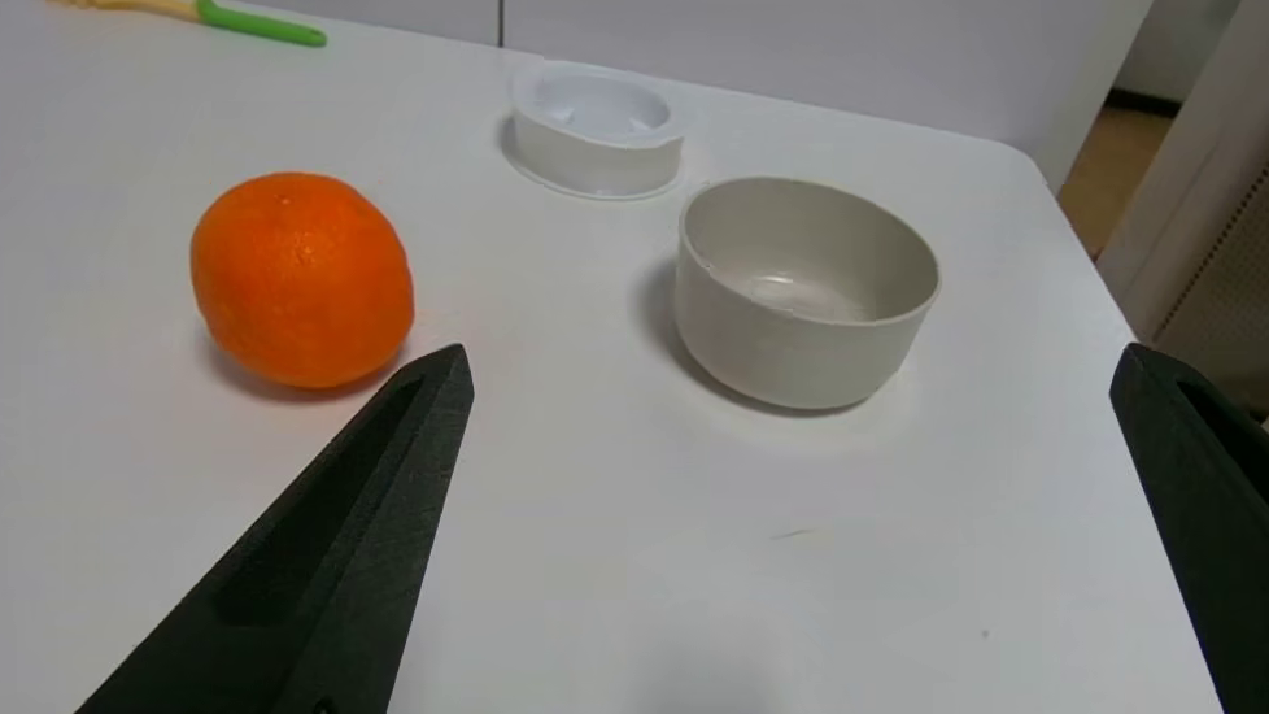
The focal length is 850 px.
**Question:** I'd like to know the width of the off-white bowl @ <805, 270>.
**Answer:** Just about 0.100 metres.

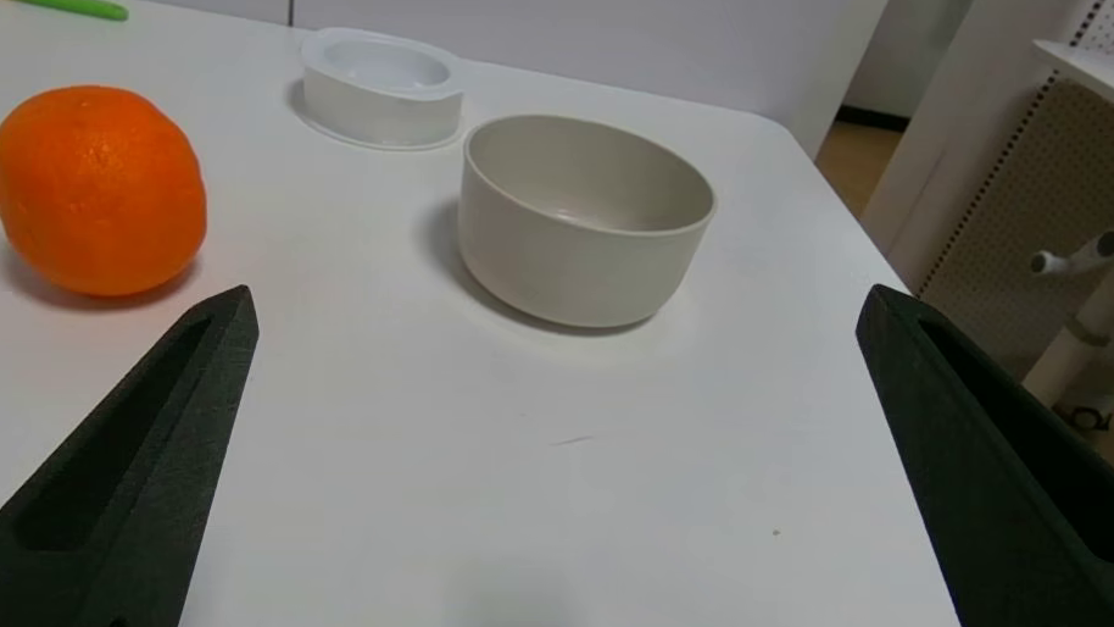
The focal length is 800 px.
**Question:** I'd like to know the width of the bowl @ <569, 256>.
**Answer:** Just about 0.101 metres.

